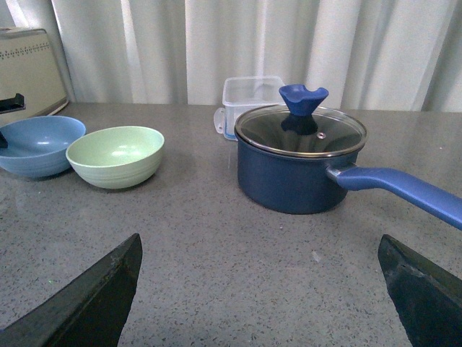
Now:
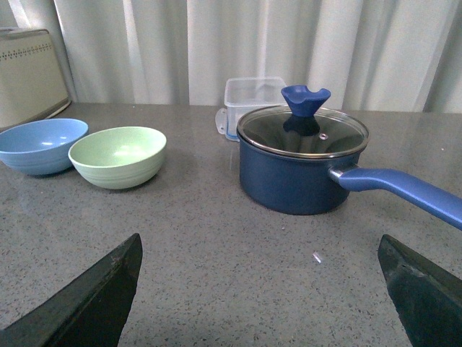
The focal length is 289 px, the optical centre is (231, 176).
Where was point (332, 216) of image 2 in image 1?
[330, 215]
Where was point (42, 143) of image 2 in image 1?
[38, 143]
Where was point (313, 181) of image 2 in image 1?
[311, 180]
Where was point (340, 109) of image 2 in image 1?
[338, 108]
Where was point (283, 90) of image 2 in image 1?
[281, 89]
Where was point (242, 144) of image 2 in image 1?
[240, 143]
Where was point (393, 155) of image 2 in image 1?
[391, 154]
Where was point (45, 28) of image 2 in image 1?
[43, 28]
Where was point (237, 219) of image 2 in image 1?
[235, 218]
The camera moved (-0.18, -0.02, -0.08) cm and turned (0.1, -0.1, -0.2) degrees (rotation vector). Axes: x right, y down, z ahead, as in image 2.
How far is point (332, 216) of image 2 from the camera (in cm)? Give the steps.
Match in image 1: (330, 215)
Lens distortion: small
With the camera's turn undone = (330, 215) rotated by (-0.1, 0.1, 0.2) degrees = (330, 216)
Parallax in x = 330 − 332 = -2 px, too small to triangulate
Depth by eye ≈ 36.6 cm
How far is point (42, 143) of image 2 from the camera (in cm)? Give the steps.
Match in image 1: (38, 143)
Lens distortion: small
With the camera's turn undone = (38, 143) rotated by (-0.1, 0.1, 0.2) degrees = (39, 143)
Parallax in x = 39 − 42 = -3 px, too small to triangulate
Depth by eye ≈ 50.4 cm
